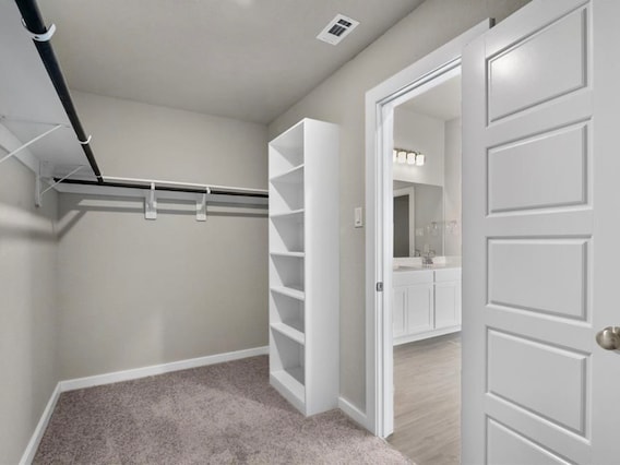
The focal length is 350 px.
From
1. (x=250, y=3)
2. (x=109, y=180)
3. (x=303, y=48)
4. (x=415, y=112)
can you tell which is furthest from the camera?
(x=415, y=112)

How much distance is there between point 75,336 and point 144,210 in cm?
114

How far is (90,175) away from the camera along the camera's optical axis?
2.74 m

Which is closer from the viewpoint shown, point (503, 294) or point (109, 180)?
point (503, 294)

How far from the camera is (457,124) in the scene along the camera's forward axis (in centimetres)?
420

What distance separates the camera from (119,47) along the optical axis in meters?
2.22

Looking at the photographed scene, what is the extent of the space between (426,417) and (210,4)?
9.11 ft

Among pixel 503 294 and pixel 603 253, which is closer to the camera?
pixel 603 253

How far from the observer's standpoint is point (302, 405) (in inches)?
93.9

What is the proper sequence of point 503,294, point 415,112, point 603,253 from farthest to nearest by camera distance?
point 415,112 → point 503,294 → point 603,253

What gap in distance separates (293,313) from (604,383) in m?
2.27

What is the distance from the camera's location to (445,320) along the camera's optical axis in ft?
12.8

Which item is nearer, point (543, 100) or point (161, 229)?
point (543, 100)

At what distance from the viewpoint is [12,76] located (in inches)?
44.6

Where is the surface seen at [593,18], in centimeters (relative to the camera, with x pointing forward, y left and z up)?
(106, -86, 65)

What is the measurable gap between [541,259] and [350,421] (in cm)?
165

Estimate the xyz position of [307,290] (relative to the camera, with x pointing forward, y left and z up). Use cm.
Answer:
(239, 2, -39)

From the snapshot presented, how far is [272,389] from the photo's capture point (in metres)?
2.78

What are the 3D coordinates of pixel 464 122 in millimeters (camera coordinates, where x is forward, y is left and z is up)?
(1497, -658, 467)

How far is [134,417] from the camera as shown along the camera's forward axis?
236cm

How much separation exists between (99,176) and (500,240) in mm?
2477

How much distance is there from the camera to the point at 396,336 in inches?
140

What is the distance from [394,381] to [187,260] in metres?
2.11
